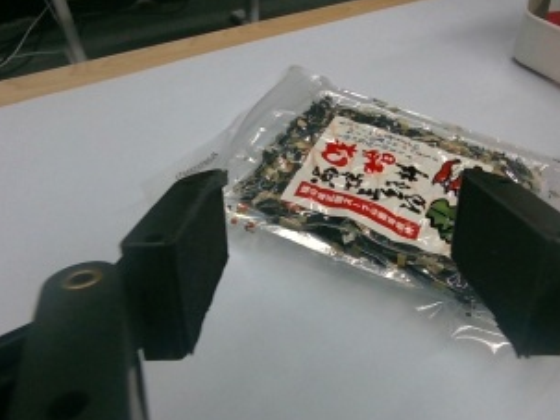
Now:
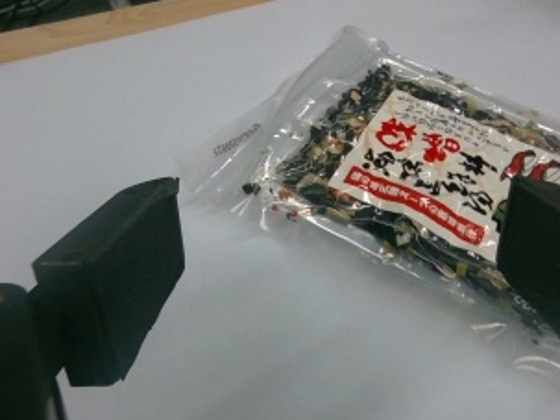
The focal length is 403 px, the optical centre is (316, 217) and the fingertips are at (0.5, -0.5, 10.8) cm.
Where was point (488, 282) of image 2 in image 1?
[425, 268]
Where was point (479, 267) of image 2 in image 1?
[416, 256]
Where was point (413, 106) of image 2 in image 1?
[353, 128]
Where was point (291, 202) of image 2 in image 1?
[248, 215]
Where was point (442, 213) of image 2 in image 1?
[382, 215]
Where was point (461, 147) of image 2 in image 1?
[396, 159]
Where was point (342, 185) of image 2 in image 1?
[294, 198]
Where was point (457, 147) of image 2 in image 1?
[393, 159]
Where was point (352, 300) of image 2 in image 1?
[307, 296]
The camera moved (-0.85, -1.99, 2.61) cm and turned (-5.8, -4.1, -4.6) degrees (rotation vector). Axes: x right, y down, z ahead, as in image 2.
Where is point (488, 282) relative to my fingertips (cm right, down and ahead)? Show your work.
Same point in image 1: (425, 268)
Lens distortion: small
Without the rotation = (425, 268) rotated by (5.8, 4.1, 4.6) degrees = (453, 237)
Shift in y = 237 − 282 = -45 px
Pixels from centre = 237 − 217 = 20 px
Depth = (focal length × move down − pixels from centre × move ahead) / shift = (403 × (-1.99) − 20 × 2.61) / (-45) = (-801.97 − 52.2) / (-45) = -854.17 / (-45) = 19.0 cm
Right of the camera = (x − centre x) × depth / focal length = (488 − 316) × 19.0 / 403 = 8.1 cm
Down from the camera = (y − centre y) × depth / focal length = (282 − 217) × 19.0 / 403 = 3.1 cm
From the fingertips = (right, down, depth) − fingertips = (8.1, 3.1, 19.0) − (0.5, -0.5, 10.8) = (7.6, 3.6, 8.2) cm
Between the fingers? no
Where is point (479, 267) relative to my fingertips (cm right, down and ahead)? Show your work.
Same point in image 1: (416, 256)
Lens distortion: small
Without the rotation = (416, 256) rotated by (5.8, 4.1, 4.6) degrees = (445, 225)
Shift in y = 225 − 267 = -42 px
Pixels from centre = 225 − 217 = 8 px
Depth = (focal length × move down − pixels from centre × move ahead) / shift = (403 × (-1.99) − 8 × 2.61) / (-42) = (-801.97 − 20.88) / (-42) = -822.85 / (-42) = 19.6 cm
Right of the camera = (x − centre x) × depth / focal length = (479 − 316) × 19.6 / 403 = 7.9 cm
Down from the camera = (y − centre y) × depth / focal length = (267 − 217) × 19.6 / 403 = 2.4 cm
From the fingertips = (right, down, depth) − fingertips = (7.9, 2.4, 19.6) − (0.5, -0.5, 10.8) = (7.4, 2.9, 8.8) cm
Between the fingers? no
